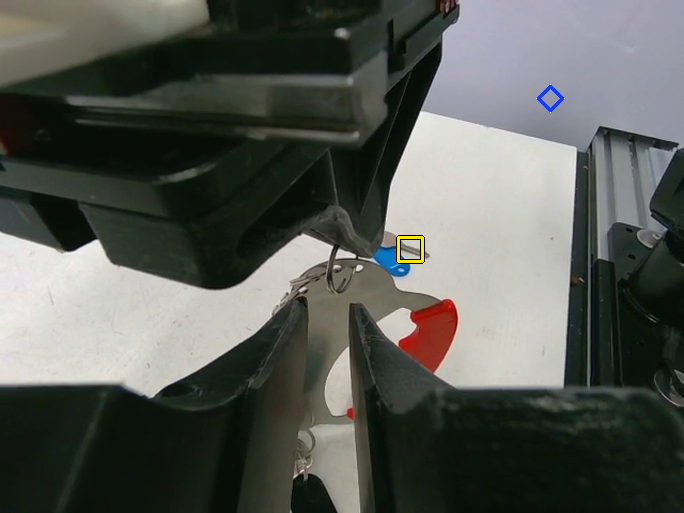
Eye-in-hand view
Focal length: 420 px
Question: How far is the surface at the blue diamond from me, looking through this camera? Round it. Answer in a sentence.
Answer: From the viewpoint of this photo, the surface at the blue diamond is 55 centimetres away.

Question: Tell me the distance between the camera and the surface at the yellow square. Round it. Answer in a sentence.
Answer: The surface at the yellow square lies at roughly 38 centimetres from the camera.

